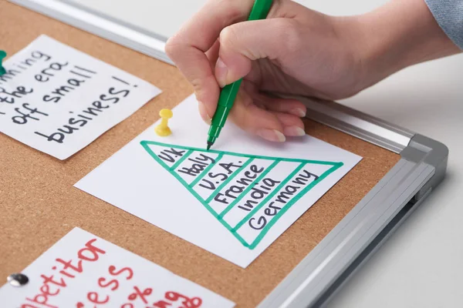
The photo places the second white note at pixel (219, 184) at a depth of 26.0 inches.
